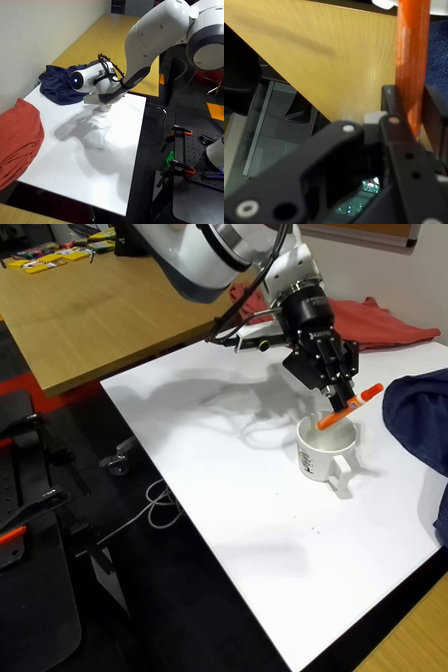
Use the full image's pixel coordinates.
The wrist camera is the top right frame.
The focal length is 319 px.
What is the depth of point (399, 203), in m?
0.077
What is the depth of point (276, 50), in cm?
70.5
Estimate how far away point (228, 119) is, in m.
4.861
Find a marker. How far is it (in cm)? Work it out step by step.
Pixel: (414, 30)
Edges: (396, 54), (426, 56)
Span in pixels = sqrt((426 - 396)**2 + (56 - 54)**2) = 30 px
Actual span ~ 1.5 cm
Depth = focal length * actual span / span in pixels = 319 * 1.5 / 30 = 15.9 cm
